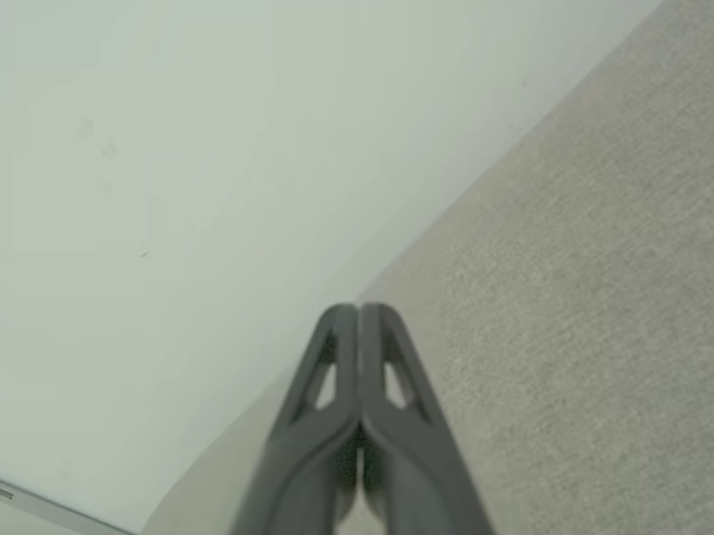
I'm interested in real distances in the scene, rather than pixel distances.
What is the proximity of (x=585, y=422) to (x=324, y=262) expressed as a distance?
1.689 ft

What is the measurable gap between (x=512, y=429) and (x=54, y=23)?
22.51 inches

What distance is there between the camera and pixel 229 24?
1.964ft

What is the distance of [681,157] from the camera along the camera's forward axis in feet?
0.934

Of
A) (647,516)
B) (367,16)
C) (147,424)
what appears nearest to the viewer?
(647,516)

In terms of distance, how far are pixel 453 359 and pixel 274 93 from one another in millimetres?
381

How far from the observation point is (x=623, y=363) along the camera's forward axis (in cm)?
24.6

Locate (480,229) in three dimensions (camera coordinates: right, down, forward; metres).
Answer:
(0.078, -0.025, 0.418)

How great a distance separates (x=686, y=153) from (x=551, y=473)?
0.149 metres

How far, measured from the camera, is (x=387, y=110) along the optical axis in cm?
62.9

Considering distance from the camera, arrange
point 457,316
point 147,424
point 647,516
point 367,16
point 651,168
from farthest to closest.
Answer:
point 147,424, point 367,16, point 457,316, point 651,168, point 647,516

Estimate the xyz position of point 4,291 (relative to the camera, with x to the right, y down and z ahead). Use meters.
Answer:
(-0.450, 0.029, 0.827)

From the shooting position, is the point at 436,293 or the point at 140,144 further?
the point at 140,144

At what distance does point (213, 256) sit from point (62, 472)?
22.33 inches

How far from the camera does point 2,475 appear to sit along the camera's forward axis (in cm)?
109.2

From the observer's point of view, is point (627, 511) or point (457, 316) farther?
point (457, 316)

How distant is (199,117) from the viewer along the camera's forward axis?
2.146 ft

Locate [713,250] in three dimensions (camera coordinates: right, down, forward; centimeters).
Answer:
(13.1, -0.6, 24.0)

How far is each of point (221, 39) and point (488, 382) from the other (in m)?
0.440

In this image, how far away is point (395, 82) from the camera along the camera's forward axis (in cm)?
61.3

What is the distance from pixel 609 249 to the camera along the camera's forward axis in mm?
290

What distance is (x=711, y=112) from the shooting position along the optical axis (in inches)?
11.26

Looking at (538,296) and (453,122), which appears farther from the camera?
(453,122)
